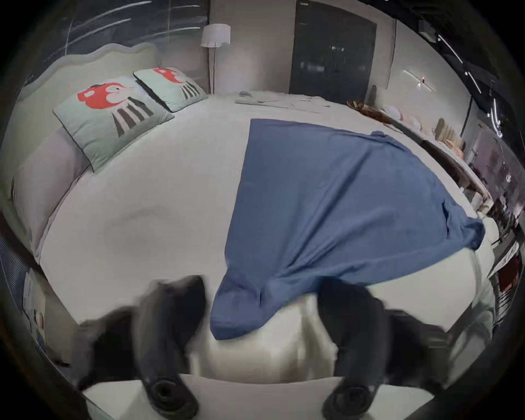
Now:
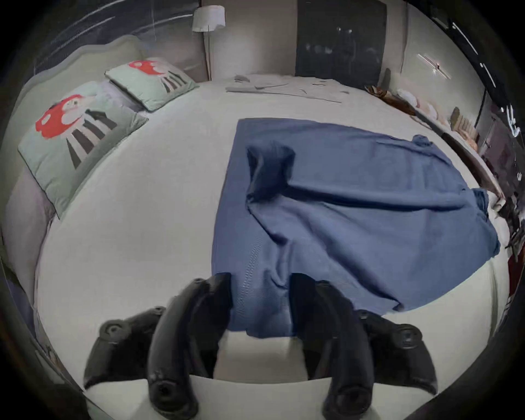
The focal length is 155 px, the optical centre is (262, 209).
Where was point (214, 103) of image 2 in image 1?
[228, 110]
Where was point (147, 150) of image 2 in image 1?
[186, 132]
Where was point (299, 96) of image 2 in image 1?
[290, 108]
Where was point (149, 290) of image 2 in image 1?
[211, 180]
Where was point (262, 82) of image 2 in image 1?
[262, 97]
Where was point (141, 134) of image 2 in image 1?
[170, 125]
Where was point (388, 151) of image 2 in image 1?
[348, 138]
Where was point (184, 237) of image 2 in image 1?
[232, 160]
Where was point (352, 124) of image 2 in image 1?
[325, 125]
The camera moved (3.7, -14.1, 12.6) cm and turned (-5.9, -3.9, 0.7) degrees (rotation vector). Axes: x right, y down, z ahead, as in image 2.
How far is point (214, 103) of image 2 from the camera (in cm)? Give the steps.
Same point in image 1: (228, 110)
Lens distortion: too large to triangulate
Estimated depth ≈ 38.2 cm
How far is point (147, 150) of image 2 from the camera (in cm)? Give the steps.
Same point in image 1: (186, 132)
Lens distortion: too large to triangulate
Estimated depth ≈ 24.5 cm
